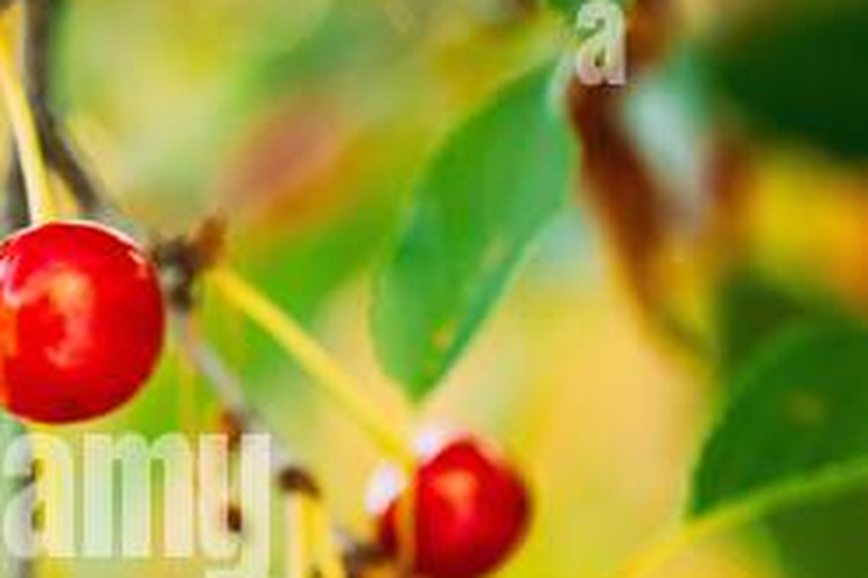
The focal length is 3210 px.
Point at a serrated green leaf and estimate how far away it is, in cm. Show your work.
Pixel: (470, 229)
Edges: (393, 376), (554, 75)
Apparent size = √((554 - 393)² + (376 - 75)²) = 341 px
Actual size ≈ 3.9 cm
Depth = focal length · actual size / apparent size = 3210 · 3.9 / 341 = 36.7 cm
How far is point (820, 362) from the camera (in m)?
0.361
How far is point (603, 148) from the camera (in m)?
0.487
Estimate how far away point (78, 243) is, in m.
0.285
